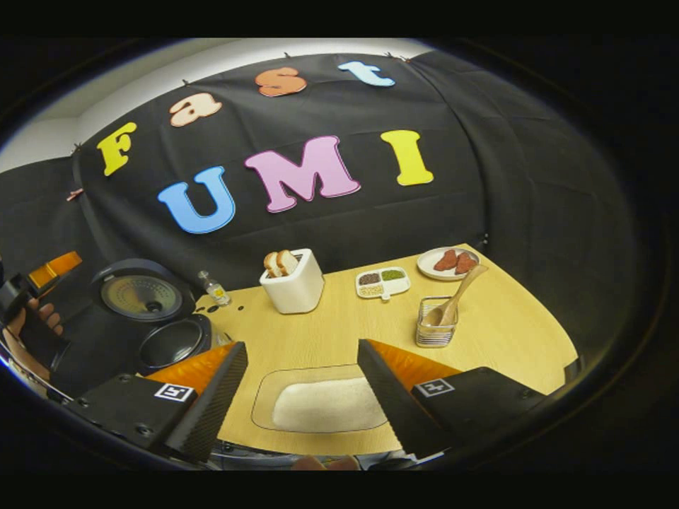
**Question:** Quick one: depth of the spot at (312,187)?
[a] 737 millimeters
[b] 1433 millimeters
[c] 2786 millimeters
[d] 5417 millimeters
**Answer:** [a]

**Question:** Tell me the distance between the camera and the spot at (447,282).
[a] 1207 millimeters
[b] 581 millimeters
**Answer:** [b]

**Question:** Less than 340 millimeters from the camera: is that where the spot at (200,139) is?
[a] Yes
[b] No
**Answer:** [b]

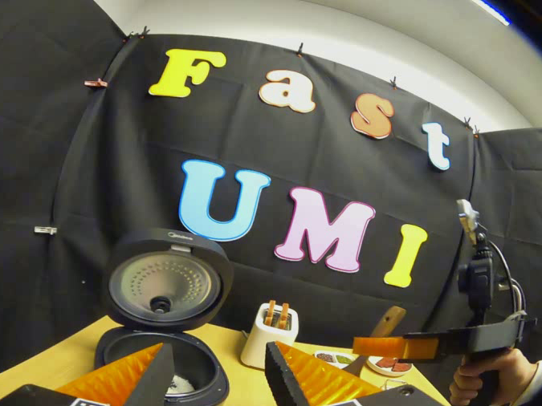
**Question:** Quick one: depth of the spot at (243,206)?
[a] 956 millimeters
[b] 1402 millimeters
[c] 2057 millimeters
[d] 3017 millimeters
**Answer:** [a]

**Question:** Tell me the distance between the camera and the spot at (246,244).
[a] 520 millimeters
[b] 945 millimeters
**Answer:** [b]

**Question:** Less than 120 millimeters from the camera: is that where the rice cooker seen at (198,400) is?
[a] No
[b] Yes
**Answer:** [a]

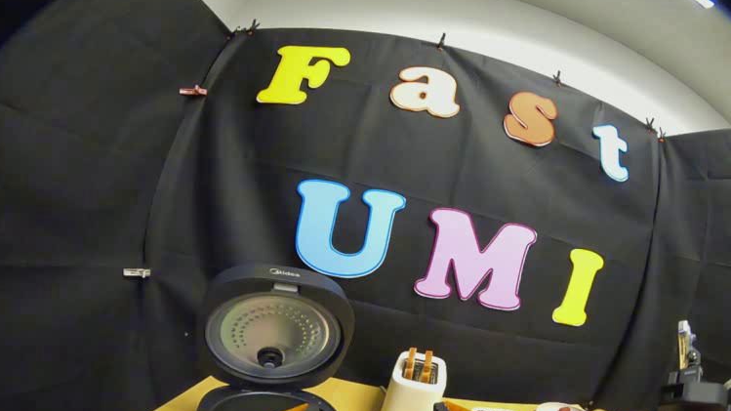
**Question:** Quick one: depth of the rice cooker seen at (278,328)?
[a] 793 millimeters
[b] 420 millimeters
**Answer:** [b]

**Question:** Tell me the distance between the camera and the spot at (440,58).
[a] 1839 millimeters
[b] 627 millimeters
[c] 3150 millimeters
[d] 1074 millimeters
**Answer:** [d]

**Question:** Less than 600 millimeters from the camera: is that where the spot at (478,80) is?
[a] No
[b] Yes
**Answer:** [a]

